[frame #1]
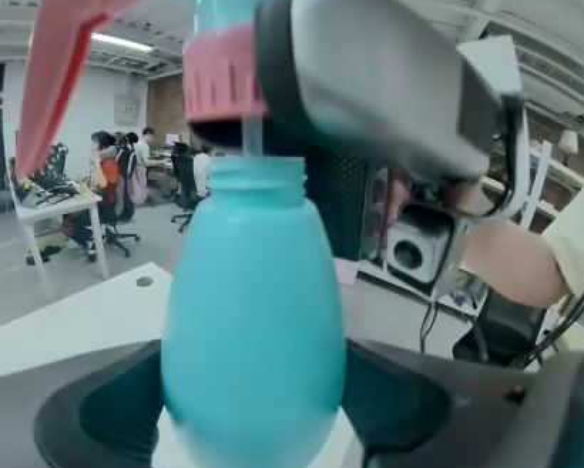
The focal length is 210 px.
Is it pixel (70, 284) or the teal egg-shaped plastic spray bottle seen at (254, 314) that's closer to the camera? the teal egg-shaped plastic spray bottle seen at (254, 314)
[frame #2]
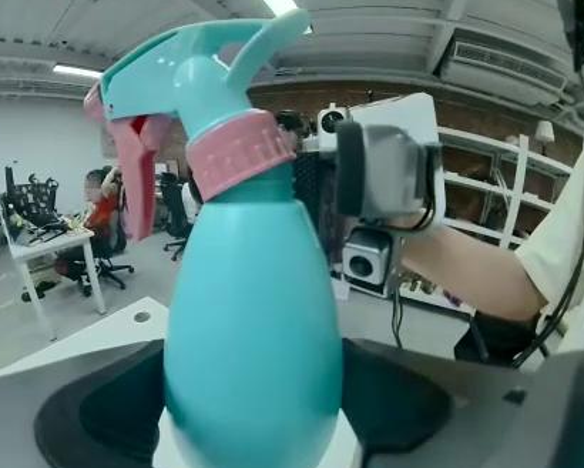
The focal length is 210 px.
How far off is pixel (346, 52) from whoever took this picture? 245 cm
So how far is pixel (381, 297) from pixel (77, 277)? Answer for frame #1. 315 cm
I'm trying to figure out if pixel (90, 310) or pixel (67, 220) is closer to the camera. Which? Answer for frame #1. pixel (90, 310)
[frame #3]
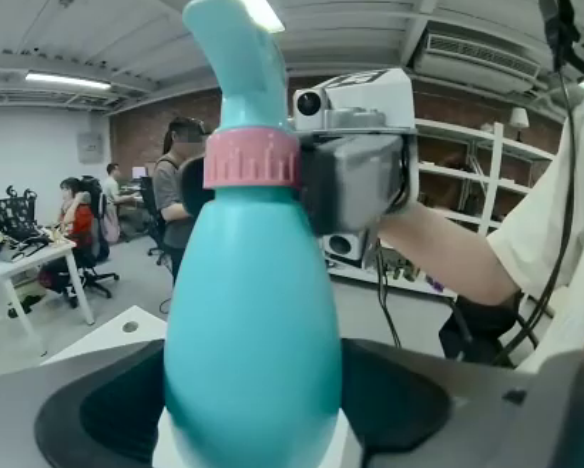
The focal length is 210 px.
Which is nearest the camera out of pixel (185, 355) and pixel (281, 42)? pixel (185, 355)
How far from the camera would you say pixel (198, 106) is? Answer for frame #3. 318 cm
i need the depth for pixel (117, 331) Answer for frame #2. 51 cm
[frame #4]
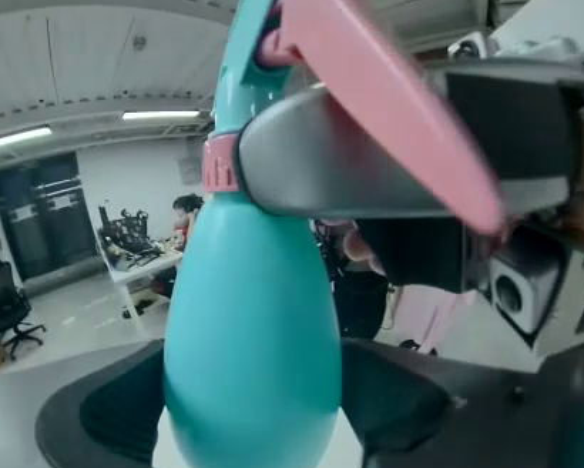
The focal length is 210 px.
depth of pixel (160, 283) 207 cm
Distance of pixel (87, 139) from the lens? 287 cm
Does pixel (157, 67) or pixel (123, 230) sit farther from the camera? pixel (157, 67)
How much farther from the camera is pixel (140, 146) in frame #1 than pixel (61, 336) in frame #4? 131 cm
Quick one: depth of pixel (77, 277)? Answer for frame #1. 139 cm
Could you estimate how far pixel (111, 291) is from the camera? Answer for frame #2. 171 cm
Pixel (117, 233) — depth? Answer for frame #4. 140 cm
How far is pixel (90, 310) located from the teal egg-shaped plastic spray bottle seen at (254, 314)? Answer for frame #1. 67 cm
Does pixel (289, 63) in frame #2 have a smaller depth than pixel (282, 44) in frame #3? no
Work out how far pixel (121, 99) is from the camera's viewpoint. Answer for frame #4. 233 cm
